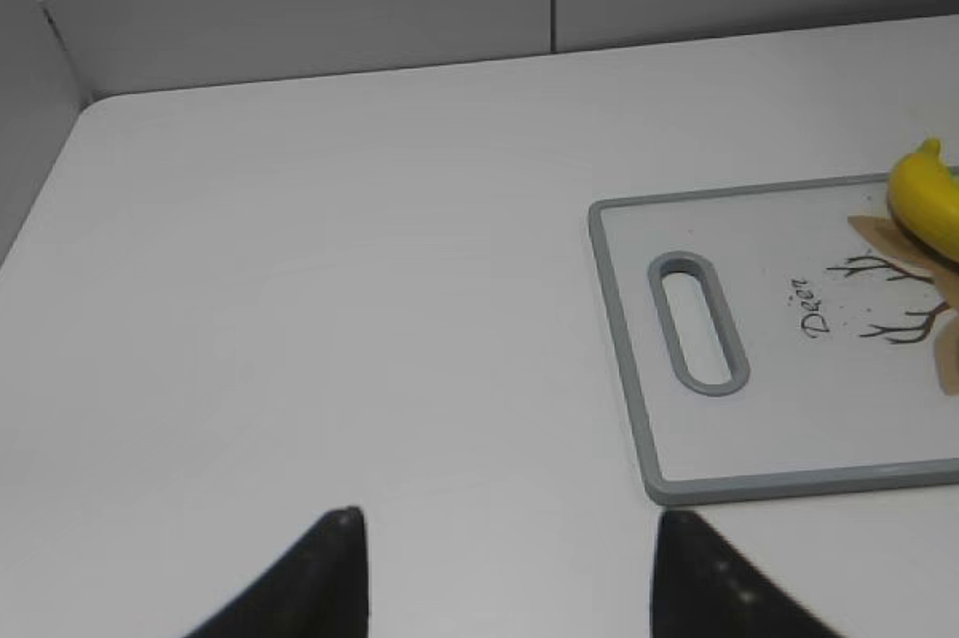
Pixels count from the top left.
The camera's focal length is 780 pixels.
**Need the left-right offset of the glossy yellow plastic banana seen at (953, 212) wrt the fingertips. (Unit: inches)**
10.0 in to the right.

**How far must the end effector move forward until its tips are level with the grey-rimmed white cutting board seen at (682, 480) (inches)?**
9.2 in.

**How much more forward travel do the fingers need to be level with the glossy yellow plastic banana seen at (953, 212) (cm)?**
34.5 cm.

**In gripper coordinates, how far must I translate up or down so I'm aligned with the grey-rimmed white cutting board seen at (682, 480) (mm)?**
115 mm down.

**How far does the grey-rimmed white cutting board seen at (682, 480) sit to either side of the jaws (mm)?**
87 mm to the right.

